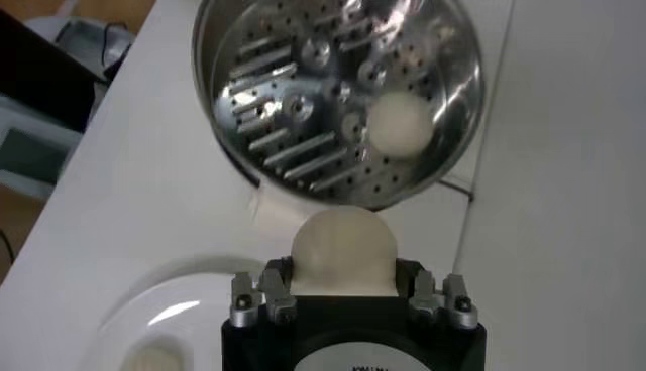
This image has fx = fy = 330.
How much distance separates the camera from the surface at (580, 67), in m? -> 0.644 m.
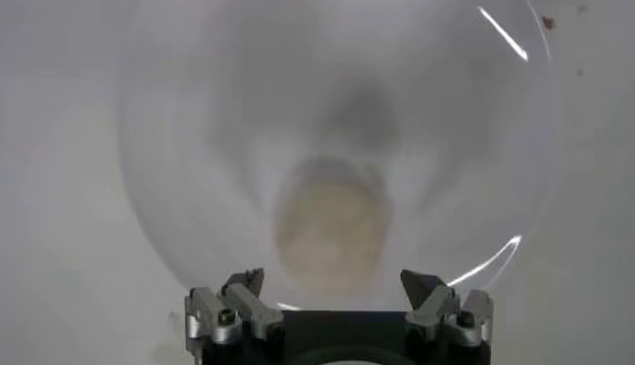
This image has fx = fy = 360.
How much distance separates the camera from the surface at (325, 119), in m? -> 0.273 m.
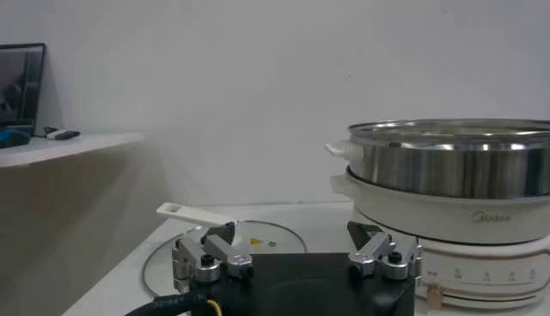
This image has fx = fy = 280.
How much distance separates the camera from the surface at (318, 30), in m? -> 0.666 m.
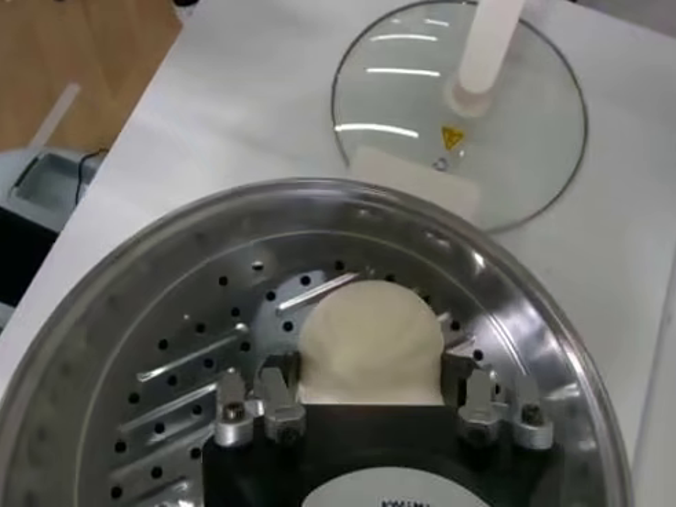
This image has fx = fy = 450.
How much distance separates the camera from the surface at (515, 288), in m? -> 0.234 m.
